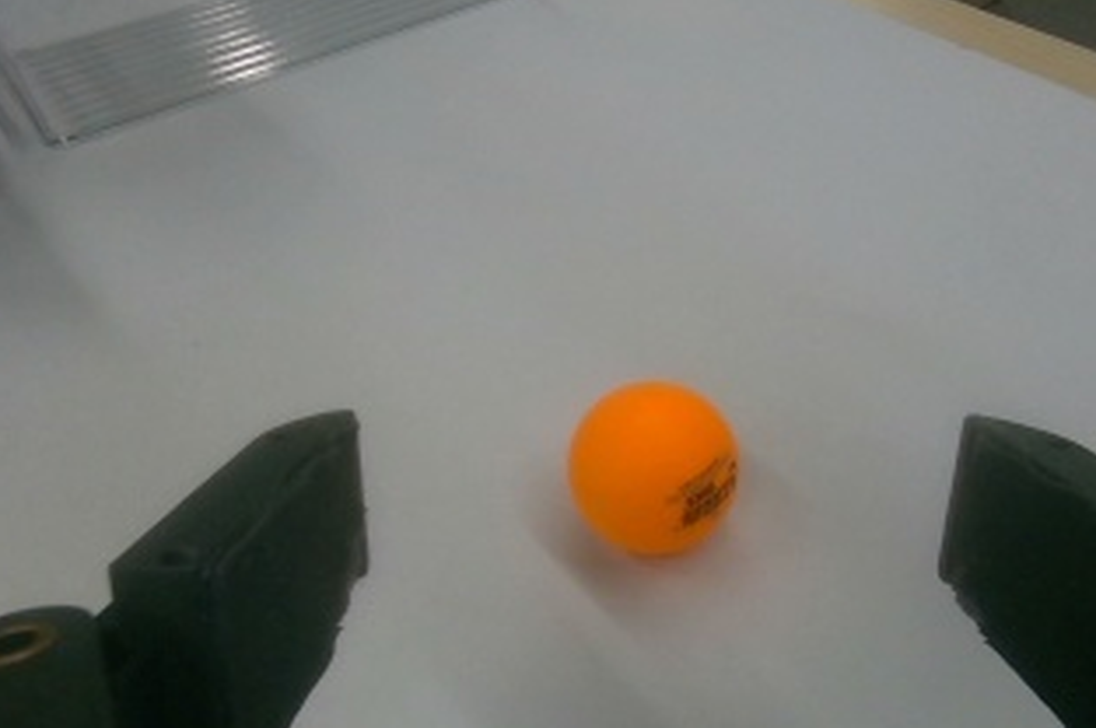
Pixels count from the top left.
Question: Let's figure out how wide the orange ball at x=653, y=453 is.
Answer: 0.04 meters.

